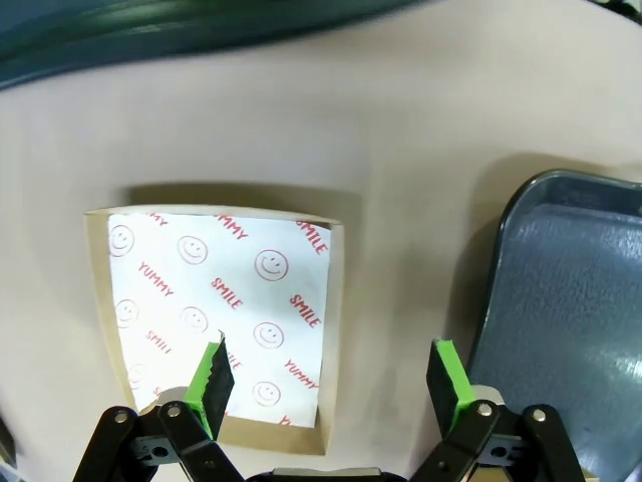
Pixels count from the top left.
* **the desk @ x=401, y=132 depth value:** 0.163 meters
* **depth at the spot at x=484, y=153:** 0.162 meters
* **estimated depth of the empty box @ x=333, y=302:** 0.184 meters
* **range to the spot at x=277, y=260:** 0.187 meters
